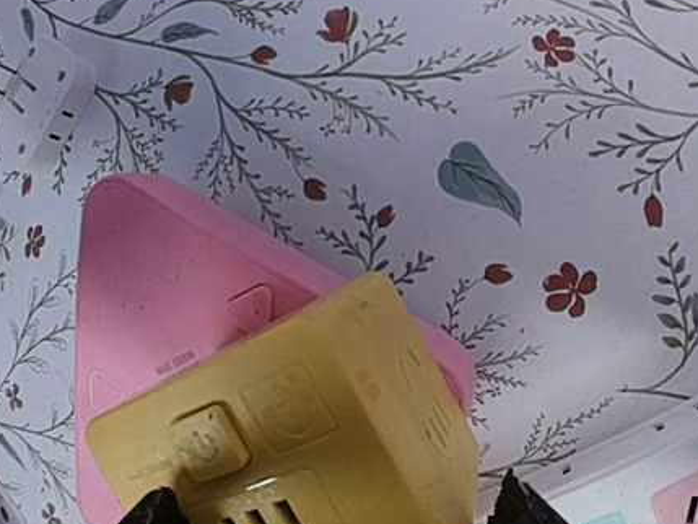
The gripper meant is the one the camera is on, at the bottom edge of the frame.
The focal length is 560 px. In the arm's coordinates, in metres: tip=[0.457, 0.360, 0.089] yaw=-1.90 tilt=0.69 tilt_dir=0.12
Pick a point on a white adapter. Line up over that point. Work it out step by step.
White adapter: pixel (44, 101)
Where the gripper would land: (338, 516)
Gap right in the image ≈ -0.170 m
Gap up in the image ≈ 0.141 m
Image right, in the arm's axes = (cos(yaw), sin(yaw)) = (cos(-1.90), sin(-1.90)) = (-0.323, -0.946)
Image up, in the arm's axes = (-sin(yaw), cos(yaw)) = (0.946, -0.323)
Move = gap right × image right + gap up × image up = -0.170 × (-0.323, -0.946) + 0.141 × (0.946, -0.323) = (0.188, 0.115) m
Target = tip + move = (0.457, 0.360) + (0.188, 0.115) = (0.645, 0.475) m
Length of the move = √(0.188² + 0.115²) = 0.220 m
Lined up already (within 0.02 m)? 0.220 ≥ 0.02, so no
